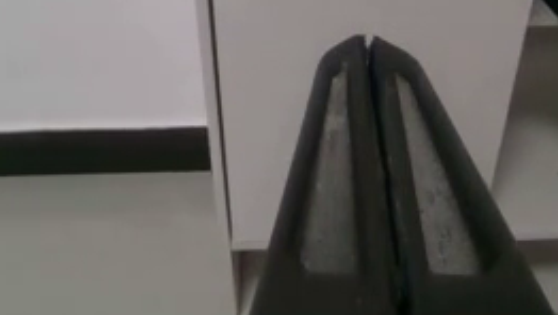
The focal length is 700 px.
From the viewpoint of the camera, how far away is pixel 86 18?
0.876 metres

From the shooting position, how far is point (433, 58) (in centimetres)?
58.9

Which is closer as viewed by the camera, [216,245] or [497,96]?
[497,96]

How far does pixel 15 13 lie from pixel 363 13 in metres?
0.510

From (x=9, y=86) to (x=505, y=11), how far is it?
66.6cm

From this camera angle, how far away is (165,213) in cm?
96.3

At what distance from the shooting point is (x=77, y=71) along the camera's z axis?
3.029 feet

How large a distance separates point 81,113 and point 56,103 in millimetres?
37

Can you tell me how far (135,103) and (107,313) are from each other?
278mm

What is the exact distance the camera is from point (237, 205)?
689 mm

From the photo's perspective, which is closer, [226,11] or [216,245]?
[226,11]

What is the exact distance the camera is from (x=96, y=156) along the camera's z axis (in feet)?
3.260

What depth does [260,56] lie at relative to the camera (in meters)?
0.579

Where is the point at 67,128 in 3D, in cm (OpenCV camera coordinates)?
(-29.6, -4.2, 97.8)

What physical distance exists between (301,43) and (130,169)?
50.5 centimetres

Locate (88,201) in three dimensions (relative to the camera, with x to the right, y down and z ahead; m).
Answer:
(-0.264, 0.058, 0.978)

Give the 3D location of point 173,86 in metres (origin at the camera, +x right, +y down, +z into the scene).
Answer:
(-0.144, -0.098, 0.943)

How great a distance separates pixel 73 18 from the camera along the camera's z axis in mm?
876

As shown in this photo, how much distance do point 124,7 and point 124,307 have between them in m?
0.371

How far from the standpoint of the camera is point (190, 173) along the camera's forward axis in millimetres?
1010
